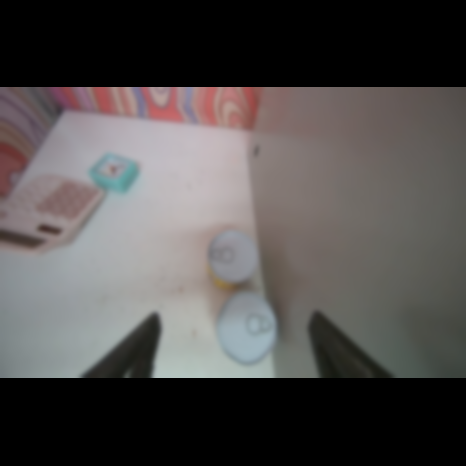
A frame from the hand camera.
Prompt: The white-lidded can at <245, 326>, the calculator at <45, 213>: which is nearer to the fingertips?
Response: the white-lidded can

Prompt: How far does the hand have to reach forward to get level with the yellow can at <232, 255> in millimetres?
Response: roughly 136 millimetres

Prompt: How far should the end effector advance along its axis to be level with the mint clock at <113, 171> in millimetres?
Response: roughly 269 millimetres

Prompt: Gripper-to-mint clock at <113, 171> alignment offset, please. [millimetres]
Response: left by 229 millimetres, up by 41 millimetres

